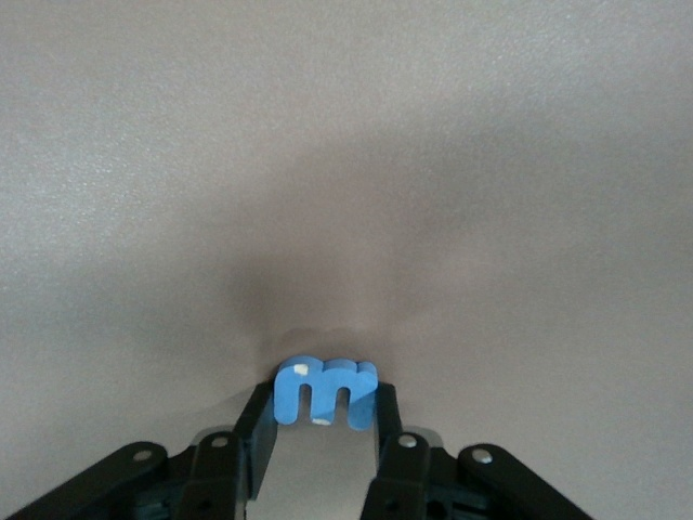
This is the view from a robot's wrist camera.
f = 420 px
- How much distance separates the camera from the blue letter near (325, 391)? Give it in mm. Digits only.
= 147
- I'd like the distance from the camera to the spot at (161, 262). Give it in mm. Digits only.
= 143
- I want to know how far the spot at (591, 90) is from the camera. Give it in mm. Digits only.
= 137
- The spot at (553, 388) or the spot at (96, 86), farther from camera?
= spot at (553, 388)
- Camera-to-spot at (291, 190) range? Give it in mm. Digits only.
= 140
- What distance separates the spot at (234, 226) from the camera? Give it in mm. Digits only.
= 142
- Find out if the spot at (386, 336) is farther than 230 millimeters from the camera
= No.
